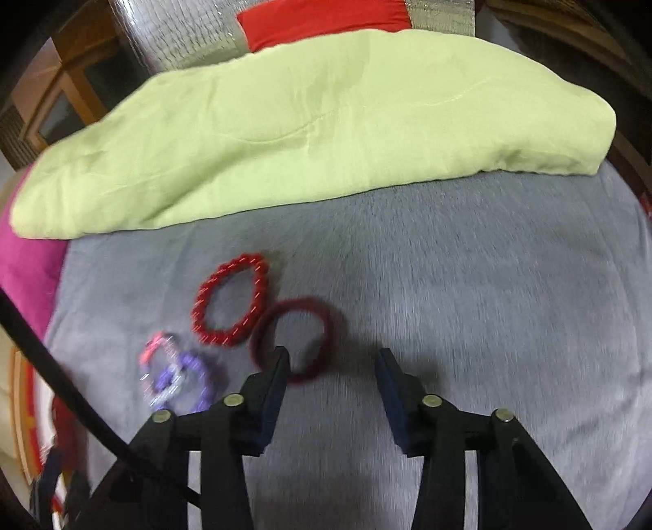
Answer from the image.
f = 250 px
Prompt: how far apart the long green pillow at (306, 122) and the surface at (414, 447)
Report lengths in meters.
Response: 0.207 m

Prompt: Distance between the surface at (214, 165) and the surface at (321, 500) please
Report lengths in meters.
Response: 0.239 m

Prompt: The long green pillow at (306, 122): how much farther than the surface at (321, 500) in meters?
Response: 0.067 m

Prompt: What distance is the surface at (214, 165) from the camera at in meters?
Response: 0.170 m

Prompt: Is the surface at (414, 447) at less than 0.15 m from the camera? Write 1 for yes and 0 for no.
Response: 1

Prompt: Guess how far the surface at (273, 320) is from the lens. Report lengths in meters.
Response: 0.145 m

